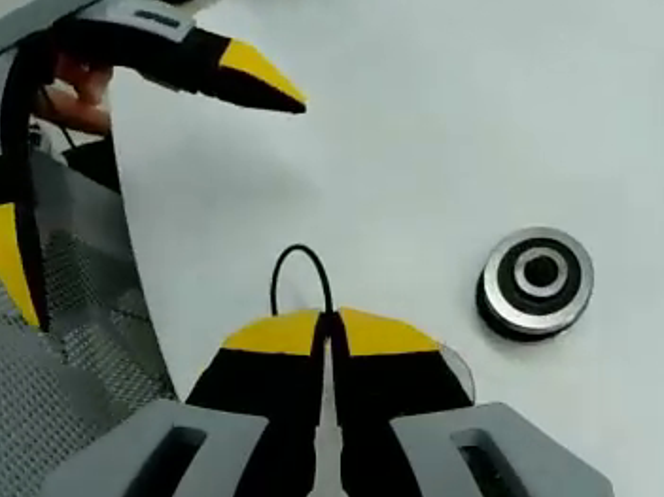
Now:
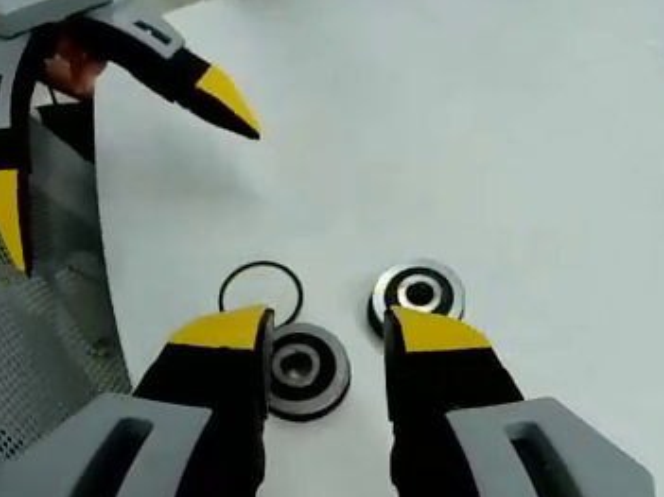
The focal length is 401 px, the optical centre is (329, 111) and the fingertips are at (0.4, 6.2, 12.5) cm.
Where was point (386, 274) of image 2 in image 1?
[495, 253]
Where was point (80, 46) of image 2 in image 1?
[78, 58]
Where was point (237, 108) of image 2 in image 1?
[272, 79]
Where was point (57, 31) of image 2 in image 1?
[49, 45]
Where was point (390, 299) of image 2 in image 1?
[508, 283]
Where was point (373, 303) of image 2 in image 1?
[487, 291]
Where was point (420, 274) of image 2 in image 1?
[540, 247]
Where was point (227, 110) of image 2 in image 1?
[261, 84]
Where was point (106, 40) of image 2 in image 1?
[105, 42]
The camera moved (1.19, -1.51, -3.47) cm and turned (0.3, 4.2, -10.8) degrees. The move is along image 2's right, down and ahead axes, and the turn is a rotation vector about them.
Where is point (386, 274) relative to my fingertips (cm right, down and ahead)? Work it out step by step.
Match in image 1: (495, 253)
Lens distortion: too large to triangulate
Estimated depth ≈ 17.4 cm
Right of the camera ≈ 2.6 cm
Down from the camera ≈ 7.6 cm
From the fingertips = (right, down, depth) − fingertips = (2.6, 7.6, 17.4) − (0.4, 6.2, 12.5) = (2.2, 1.4, 4.9) cm
Between the fingers? no
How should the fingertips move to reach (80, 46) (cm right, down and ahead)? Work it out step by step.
Match in image 1: (78, 58)
Lens distortion: too large to triangulate
Estimated depth ≈ 21.5 cm
Right of the camera ≈ -15.7 cm
Down from the camera ≈ -4.1 cm
From the fingertips = (right, down, depth) − fingertips = (-15.7, -4.1, 21.5) − (0.4, 6.2, 12.5) = (-16.1, -10.3, 9.0) cm
Between the fingers? no
